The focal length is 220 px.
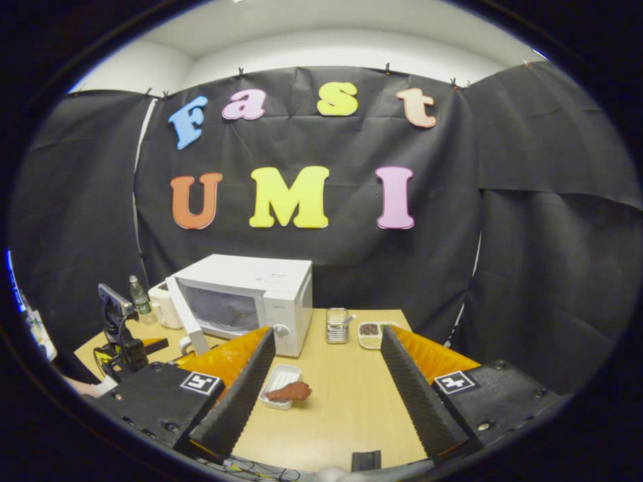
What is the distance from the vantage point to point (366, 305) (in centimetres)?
98.3

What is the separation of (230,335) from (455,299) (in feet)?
3.486

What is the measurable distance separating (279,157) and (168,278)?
2.434ft

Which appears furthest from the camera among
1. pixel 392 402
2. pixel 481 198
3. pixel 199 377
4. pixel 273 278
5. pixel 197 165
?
pixel 197 165

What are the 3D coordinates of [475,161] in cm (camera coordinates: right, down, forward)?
(76.1, -45.2, 78.6)

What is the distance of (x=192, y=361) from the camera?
0.080 m

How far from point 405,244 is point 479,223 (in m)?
0.418

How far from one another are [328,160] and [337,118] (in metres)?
0.250

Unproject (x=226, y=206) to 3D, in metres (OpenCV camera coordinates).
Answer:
(-0.458, -0.190, 0.950)

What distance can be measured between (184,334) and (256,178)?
81.9 cm

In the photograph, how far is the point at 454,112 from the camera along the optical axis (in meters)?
0.741

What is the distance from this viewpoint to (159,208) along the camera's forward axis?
945 mm

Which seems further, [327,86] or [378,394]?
[327,86]

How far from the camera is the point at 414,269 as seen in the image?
92.8cm

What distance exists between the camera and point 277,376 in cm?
45.6

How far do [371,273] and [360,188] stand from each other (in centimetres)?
43.5

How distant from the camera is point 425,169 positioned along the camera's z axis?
824mm

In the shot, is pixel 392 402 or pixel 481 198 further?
pixel 481 198

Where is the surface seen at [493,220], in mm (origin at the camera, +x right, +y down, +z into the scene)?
(781, -112, 740)

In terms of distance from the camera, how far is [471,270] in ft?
2.920

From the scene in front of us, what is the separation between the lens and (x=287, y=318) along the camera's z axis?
516 millimetres

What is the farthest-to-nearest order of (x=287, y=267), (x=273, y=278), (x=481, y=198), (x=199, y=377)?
1. (x=481, y=198)
2. (x=287, y=267)
3. (x=273, y=278)
4. (x=199, y=377)

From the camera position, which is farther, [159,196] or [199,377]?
[159,196]
